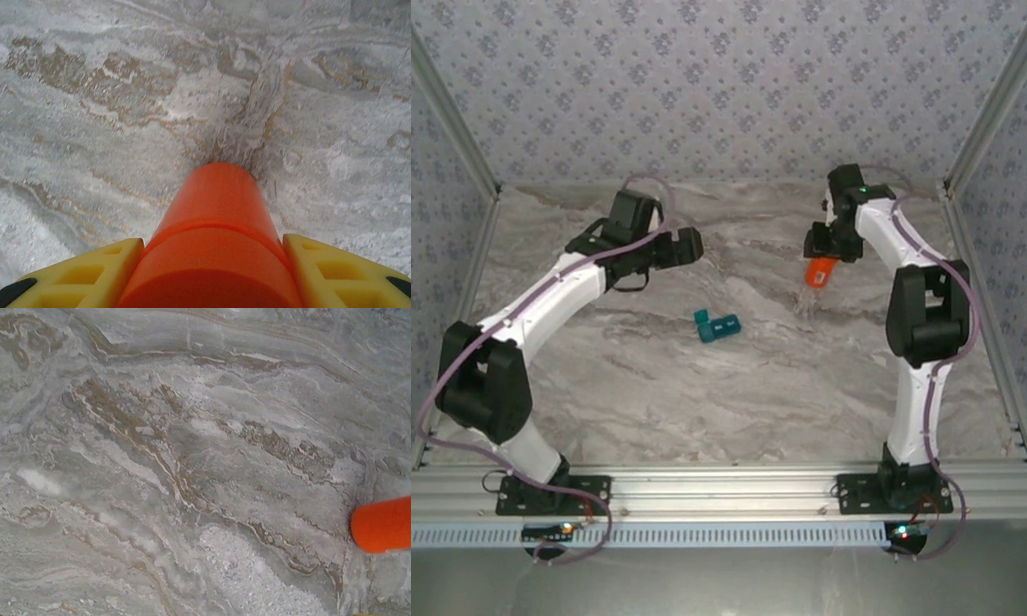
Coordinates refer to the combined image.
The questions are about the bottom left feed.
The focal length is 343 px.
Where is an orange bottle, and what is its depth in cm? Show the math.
Pixel: (399, 521)
Edges: (396, 499), (400, 549)
Apparent size = √((400 − 396)² + (549 − 499)²) = 50 px
Real size ≈ 4.8 cm
Depth = focal length × real size / apparent size = 343 × 4.8 / 50 = 32.9 cm
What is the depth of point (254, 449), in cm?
33.7
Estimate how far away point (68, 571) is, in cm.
24.8
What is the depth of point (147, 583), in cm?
26.9
